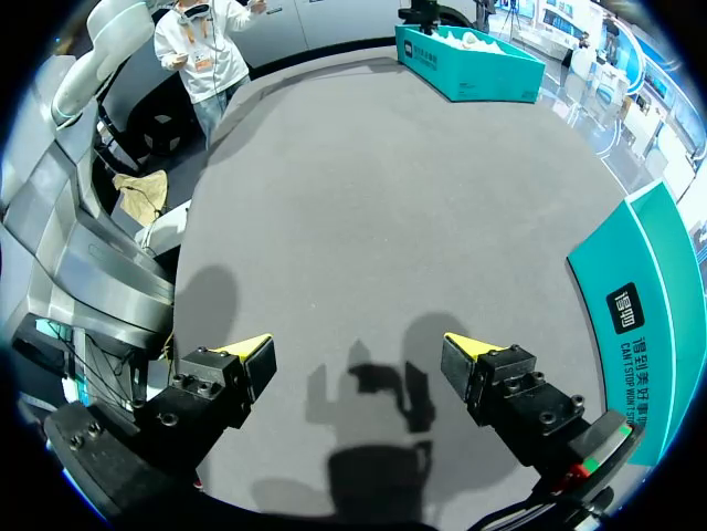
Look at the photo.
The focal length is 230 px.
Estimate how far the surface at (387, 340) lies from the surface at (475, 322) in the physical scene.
10.2 cm
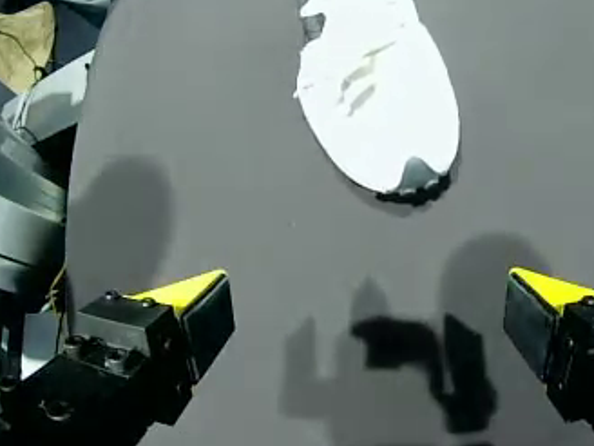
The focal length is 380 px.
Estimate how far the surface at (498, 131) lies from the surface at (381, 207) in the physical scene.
10.5 cm
